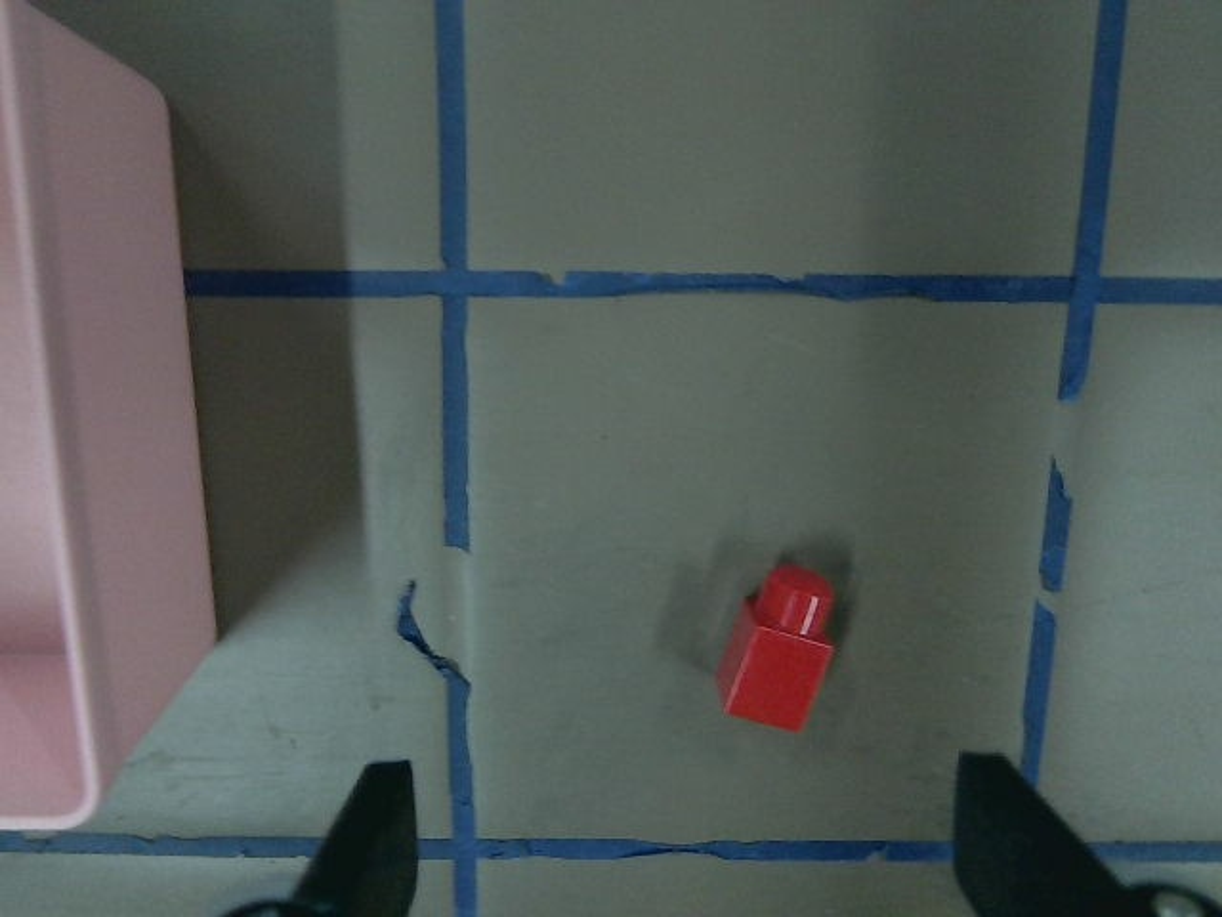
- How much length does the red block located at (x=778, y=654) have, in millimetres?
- Maybe 60 millimetres.
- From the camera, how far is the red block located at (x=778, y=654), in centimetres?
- I'd say 33.0 centimetres.
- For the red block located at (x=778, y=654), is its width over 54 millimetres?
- No.
